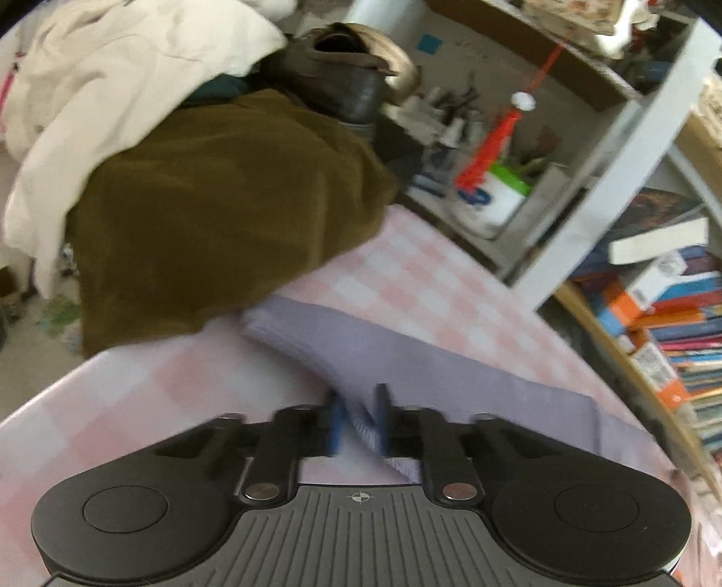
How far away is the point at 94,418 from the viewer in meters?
0.10

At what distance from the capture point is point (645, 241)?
26.4 centimetres

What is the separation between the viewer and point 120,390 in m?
0.12

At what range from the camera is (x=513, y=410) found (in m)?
0.21

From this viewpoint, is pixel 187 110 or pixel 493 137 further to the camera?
pixel 493 137

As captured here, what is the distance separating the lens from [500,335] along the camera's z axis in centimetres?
29.5

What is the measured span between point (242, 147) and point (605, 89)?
47.1 centimetres

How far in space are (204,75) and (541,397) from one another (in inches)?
14.32

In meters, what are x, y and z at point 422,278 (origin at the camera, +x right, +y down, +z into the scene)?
(0.053, -0.029, 0.295)

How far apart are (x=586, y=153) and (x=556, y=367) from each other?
0.29 metres

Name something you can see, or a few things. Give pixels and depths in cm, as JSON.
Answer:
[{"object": "brown cloth", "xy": [216, 216], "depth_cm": 15.3}, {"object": "cream garment", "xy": [113, 100], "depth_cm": 14.5}]

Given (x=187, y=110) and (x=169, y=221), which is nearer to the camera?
(x=169, y=221)

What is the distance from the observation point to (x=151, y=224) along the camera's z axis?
13.8cm

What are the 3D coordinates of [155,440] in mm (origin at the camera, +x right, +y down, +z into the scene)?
(-86, 54, 114)

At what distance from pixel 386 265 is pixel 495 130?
211 mm

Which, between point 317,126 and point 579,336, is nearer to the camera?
point 317,126

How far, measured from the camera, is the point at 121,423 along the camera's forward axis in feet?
0.36

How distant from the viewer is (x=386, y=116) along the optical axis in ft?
1.25
